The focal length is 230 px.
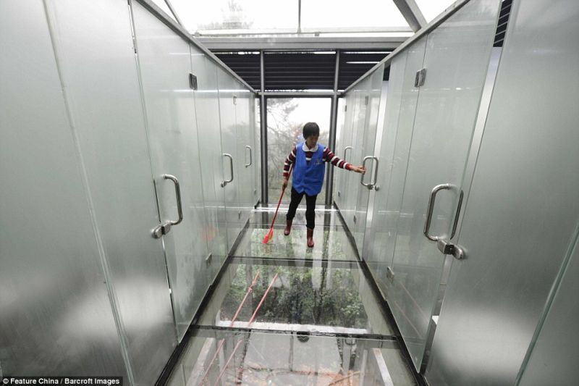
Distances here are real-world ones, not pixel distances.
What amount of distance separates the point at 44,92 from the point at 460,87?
1615 millimetres

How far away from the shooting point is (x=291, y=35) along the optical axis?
346 cm

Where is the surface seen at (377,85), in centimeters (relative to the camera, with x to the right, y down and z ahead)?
(85, -104, 221)

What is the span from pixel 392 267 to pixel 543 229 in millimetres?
1206

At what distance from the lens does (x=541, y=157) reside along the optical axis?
2.39 feet

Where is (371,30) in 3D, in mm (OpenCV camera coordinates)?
(1193, -2354, 3342)

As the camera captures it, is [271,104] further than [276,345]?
Yes

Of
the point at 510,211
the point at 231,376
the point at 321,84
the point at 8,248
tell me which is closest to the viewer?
the point at 8,248

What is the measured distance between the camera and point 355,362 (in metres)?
1.50

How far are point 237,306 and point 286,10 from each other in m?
3.71

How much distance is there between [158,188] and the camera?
48.5 inches

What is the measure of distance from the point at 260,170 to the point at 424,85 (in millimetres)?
3279

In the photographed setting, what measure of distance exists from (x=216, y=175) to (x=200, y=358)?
1.41 meters

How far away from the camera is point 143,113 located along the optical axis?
112cm

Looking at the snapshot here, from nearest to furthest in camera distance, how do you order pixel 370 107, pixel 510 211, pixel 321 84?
pixel 510 211 < pixel 370 107 < pixel 321 84

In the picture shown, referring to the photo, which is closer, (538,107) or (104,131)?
(538,107)

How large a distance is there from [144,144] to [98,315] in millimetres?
752

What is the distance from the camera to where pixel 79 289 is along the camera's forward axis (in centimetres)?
84

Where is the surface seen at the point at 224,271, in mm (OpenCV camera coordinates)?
(-679, 817, 2385)

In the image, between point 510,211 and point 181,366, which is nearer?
point 510,211

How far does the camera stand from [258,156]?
13.6ft

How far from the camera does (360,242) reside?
8.75ft

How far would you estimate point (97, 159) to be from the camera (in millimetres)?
862
